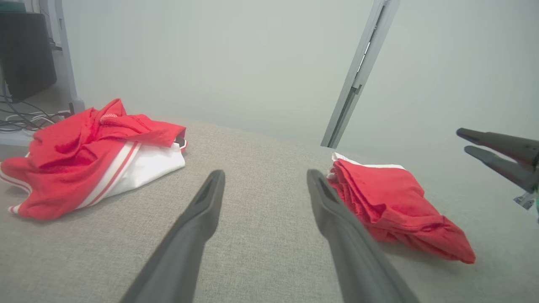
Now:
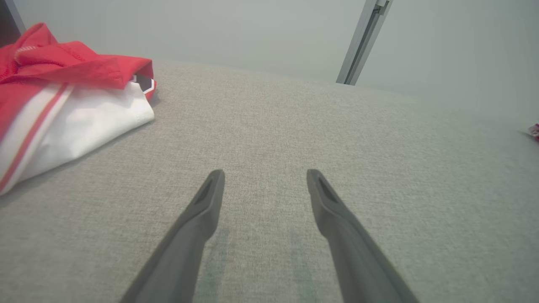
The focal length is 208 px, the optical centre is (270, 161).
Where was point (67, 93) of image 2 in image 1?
[137, 147]
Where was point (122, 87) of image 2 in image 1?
[169, 146]
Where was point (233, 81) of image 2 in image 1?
[237, 141]
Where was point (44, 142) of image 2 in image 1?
[123, 176]
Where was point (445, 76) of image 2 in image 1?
[412, 142]
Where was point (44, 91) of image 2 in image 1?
[125, 145]
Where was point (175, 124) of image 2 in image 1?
[197, 170]
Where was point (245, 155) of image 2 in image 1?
[242, 194]
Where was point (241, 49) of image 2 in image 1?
[245, 111]
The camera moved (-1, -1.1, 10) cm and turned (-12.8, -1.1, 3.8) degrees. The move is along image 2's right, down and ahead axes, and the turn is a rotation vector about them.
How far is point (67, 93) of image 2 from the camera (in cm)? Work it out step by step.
Match in image 1: (137, 147)
Lens distortion: too large to triangulate
Depth ~ 14.7 cm
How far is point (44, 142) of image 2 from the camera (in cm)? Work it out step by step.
Match in image 1: (123, 176)
Lens distortion: too large to triangulate
Depth ~ 12.9 cm
